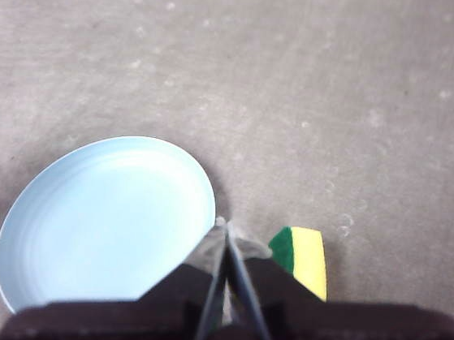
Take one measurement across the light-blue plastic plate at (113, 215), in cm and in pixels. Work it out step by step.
Real span ≈ 19.1 cm
Edge pixels: (0, 231), (215, 209)
Span in pixels = √((215 - 0)² + (231 - 209)²) = 216 px
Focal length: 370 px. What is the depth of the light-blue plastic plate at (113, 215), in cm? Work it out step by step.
Depth = focal length · real span / span in pixels = 370 · 19.1 / 216 = 32.7 cm
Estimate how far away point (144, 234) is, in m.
0.339
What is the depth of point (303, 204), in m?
0.347
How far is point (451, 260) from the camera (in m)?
0.301
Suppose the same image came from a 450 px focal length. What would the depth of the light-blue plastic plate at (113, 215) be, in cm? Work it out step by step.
Depth = focal length · real span / span in pixels = 450 · 19.1 / 216 = 39.8 cm
